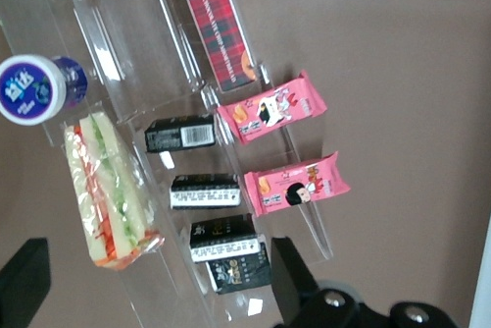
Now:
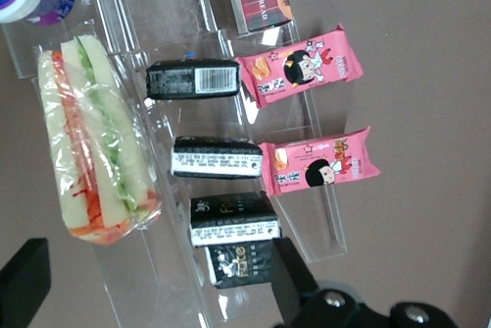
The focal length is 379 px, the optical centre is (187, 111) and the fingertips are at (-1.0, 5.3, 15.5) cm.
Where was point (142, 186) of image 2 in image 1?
[141, 228]
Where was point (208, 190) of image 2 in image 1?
[205, 215]
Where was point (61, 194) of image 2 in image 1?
[87, 238]
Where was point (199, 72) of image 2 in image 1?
[184, 130]
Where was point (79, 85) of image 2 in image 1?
[95, 155]
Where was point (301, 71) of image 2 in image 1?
[272, 113]
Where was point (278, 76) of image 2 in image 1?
[254, 118]
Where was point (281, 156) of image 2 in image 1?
[264, 183]
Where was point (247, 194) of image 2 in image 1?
[235, 218]
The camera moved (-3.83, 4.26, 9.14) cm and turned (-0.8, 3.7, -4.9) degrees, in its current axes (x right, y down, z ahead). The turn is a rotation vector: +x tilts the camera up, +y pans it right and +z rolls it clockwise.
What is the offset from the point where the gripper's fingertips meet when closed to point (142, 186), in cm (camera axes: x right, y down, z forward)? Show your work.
Match in image 1: (141, 228)
Lens distortion: small
Corrected for the turn = (141, 228) rotated by (0.8, -3.7, 4.9) degrees = (106, 218)
Disparity in x = 106 - 142 = -36 px
Pixels from centre = 106 - 187 = -81 px
Depth = (focal length * move right - pixels from centre * move ahead) / disparity = (379 * (-3.83) - (-81) * 9.14) / (-36) = (-1451.57 - (-740.34)) / (-36) = -711.23 / (-36) = 19.8 cm
Right of the camera = (x - centre x) * depth / focal length = (142 - 187) * 19.8 / 379 = -2.4 cm
Down from the camera = (y - centre y) * depth / focal length = (186 - 111) * 19.8 / 379 = 3.9 cm
From the fingertips = (right, down, depth) - fingertips = (-2.4, 3.9, 19.8) - (-1.0, 5.3, 15.5) = (-1.4, -1.4, 4.3) cm
Between the fingers? no
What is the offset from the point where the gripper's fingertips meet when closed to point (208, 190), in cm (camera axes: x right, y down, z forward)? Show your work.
Match in image 1: (205, 215)
Lens distortion: small
Corrected for the turn = (205, 215) rotated by (0.8, -3.7, 4.9) degrees = (172, 209)
Disparity in x = 172 - 208 = -36 px
Pixels from centre = 172 - 187 = -15 px
Depth = (focal length * move right - pixels from centre * move ahead) / disparity = (379 * (-3.83) - (-15) * 9.14) / (-36) = (-1451.57 - (-137.1)) / (-36) = -1314.47 / (-36) = 36.5 cm
Right of the camera = (x - centre x) * depth / focal length = (208 - 187) * 36.5 / 379 = 2.0 cm
Down from the camera = (y - centre y) * depth / focal length = (190 - 111) * 36.5 / 379 = 7.6 cm
From the fingertips = (right, down, depth) - fingertips = (2.0, 7.6, 36.5) - (-1.0, 5.3, 15.5) = (3.0, 2.3, 21.0) cm
Between the fingers? no
